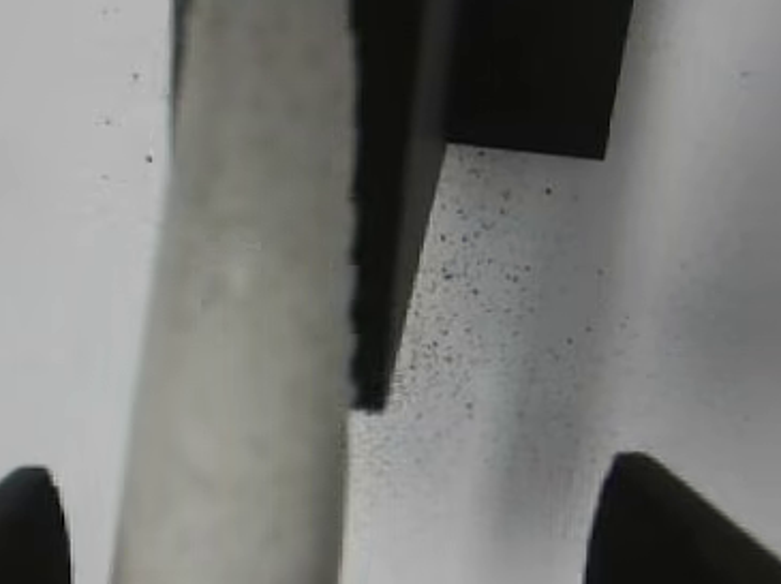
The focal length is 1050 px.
vertical offset of the stand @ <536, 26> from the tool axis in the end effector's frame?
=> 0.044 m up.
how should the end effector move to reach the handle @ <236, 435>, relative to itself
=> 0.007 m left / 0.037 m up / 0.037 m back.
what's the forward distance to the stand @ <536, 26> from the fingertips along the tool axis
=> Around 0.094 m.
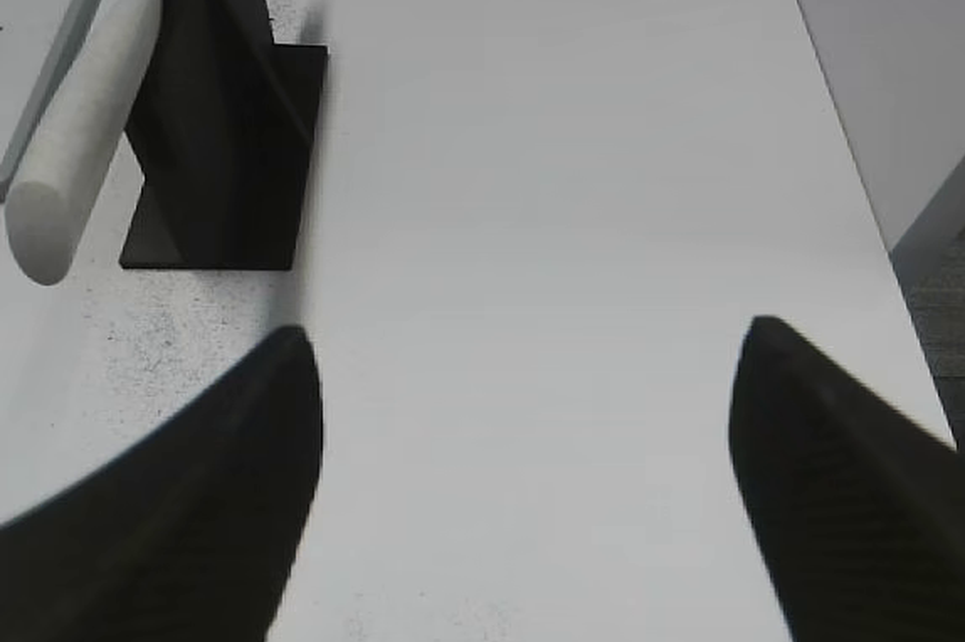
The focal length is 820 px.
what's the forward distance to the knife handle @ <84, 131> from the fingertips along the tool axis
=> Around 0.142 m.
